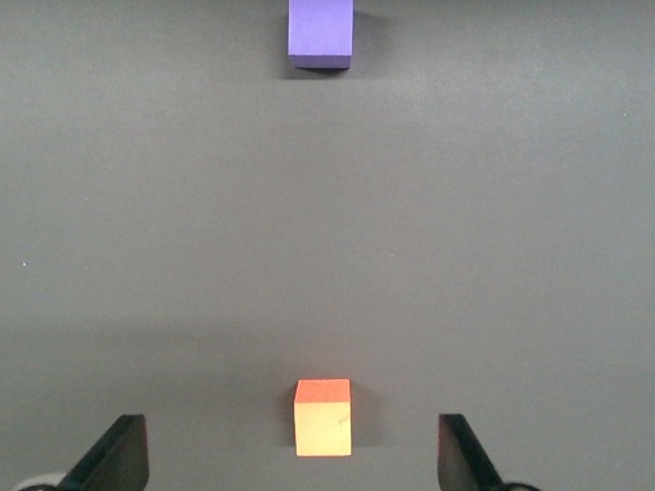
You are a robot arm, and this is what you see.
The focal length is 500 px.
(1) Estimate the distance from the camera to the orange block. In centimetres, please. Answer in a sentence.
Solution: The orange block has a depth from the camera of 52.8 centimetres.
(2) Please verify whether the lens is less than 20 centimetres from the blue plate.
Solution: No blue plate in view, so I can't say.
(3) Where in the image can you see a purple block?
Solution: (323,27)
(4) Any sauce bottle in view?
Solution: No
